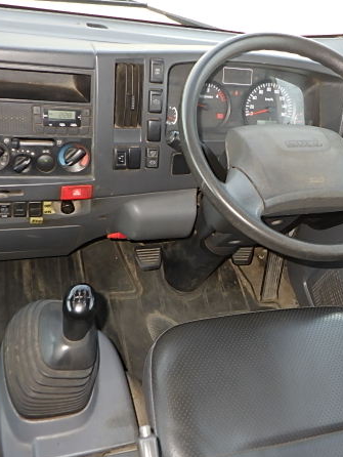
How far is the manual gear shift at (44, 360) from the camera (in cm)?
87.9
